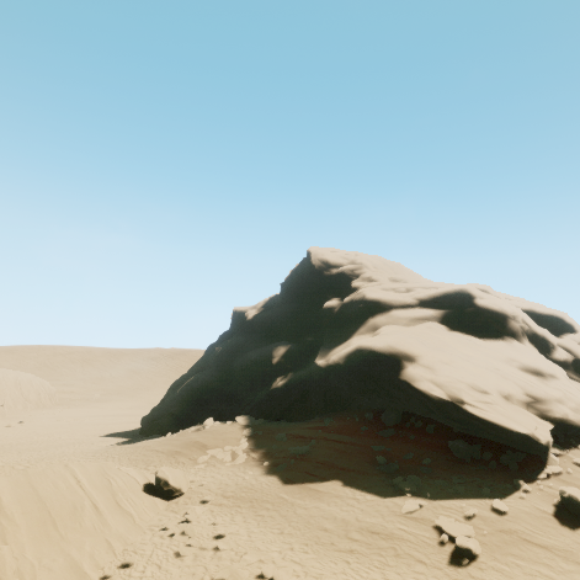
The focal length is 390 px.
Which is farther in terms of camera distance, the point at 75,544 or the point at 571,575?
the point at 75,544

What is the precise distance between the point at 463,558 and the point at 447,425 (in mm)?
10060

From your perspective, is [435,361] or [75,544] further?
[435,361]

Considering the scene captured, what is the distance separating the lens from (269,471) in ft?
68.1

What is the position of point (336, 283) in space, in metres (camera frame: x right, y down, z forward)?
(5.24, -0.39, 42.06)

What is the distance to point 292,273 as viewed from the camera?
4753cm

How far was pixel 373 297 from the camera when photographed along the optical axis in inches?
1317

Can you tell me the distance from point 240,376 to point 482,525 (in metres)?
26.0

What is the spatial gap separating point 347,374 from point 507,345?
1137 centimetres

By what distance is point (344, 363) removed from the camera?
2605cm

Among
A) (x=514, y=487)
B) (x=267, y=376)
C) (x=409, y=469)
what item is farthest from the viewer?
(x=267, y=376)

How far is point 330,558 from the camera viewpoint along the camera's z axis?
1258cm

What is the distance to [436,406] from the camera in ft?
66.2

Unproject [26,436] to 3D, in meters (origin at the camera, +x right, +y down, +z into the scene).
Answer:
(-26.47, 15.25, 41.73)

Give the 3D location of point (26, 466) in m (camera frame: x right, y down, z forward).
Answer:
(-11.22, 7.72, 17.54)

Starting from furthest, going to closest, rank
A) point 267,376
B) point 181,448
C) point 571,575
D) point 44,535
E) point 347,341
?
point 267,376, point 347,341, point 181,448, point 44,535, point 571,575

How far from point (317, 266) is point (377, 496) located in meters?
30.3

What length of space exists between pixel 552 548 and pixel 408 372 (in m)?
11.1

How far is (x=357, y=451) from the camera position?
20.6 metres

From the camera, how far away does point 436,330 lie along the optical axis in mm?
27075

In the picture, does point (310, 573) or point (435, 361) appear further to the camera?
point (435, 361)

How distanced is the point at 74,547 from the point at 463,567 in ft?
42.5

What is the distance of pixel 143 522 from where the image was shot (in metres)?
16.3
